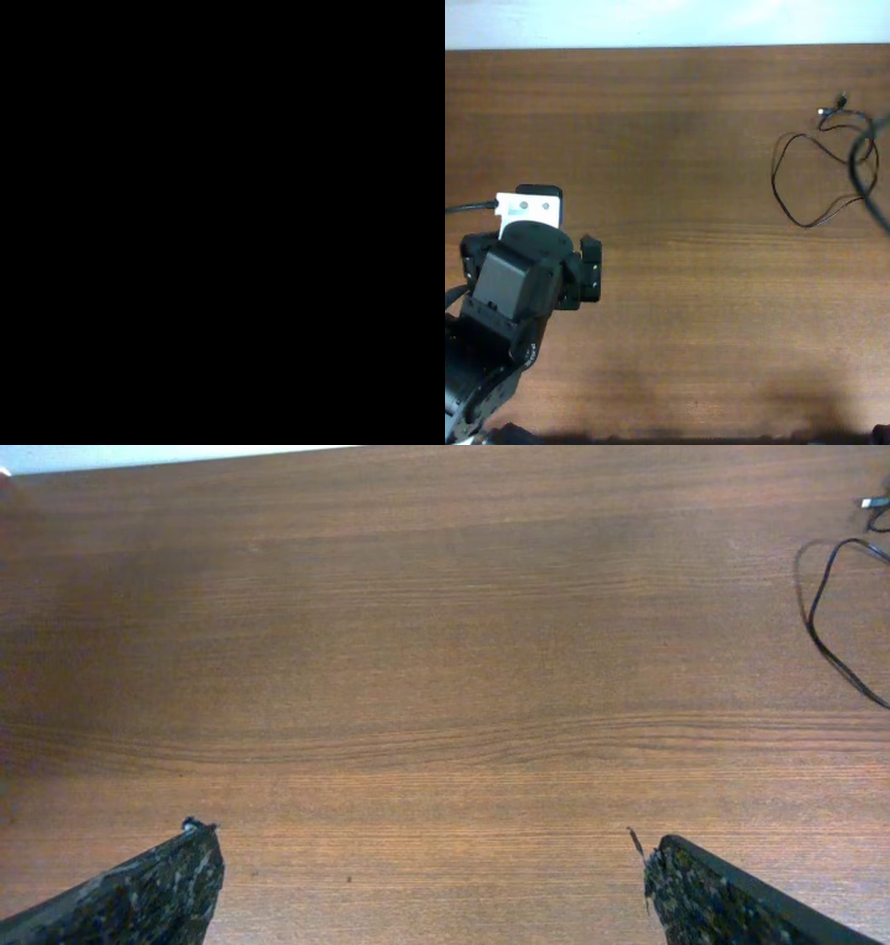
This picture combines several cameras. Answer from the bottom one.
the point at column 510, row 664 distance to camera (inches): 17.1
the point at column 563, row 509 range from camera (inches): 19.9
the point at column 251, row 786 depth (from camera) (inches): 16.1
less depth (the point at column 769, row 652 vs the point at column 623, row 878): point at column 623, row 878
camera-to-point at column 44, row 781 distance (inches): 16.8
